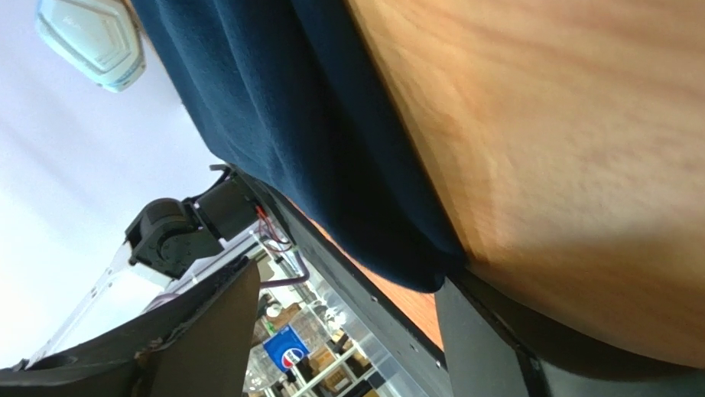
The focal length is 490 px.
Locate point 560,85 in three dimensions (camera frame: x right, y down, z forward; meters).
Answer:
(0.026, -0.014, 0.063)

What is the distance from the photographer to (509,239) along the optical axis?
0.341ft

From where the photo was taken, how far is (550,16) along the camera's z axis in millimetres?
57

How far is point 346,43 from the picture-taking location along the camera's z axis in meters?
0.104

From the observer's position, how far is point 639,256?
71mm

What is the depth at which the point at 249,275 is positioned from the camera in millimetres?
139

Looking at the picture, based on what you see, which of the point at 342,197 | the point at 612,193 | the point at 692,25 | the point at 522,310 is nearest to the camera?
the point at 692,25

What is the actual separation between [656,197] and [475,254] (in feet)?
0.220

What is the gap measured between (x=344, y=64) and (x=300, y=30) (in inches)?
0.52

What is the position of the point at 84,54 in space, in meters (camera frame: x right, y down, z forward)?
(-0.298, -0.160, 0.545)

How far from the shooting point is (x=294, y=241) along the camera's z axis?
1.859 feet

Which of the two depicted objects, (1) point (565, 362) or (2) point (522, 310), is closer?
(1) point (565, 362)

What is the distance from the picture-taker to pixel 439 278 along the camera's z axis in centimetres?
13.7

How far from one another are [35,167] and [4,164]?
3.9 centimetres

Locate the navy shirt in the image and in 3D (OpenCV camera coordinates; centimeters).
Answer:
(290, 86), at (-1.4, -2.5, 11.3)

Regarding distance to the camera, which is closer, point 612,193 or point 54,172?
point 612,193

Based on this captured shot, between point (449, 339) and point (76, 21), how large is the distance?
21.79 inches

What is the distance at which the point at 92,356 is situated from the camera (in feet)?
0.251
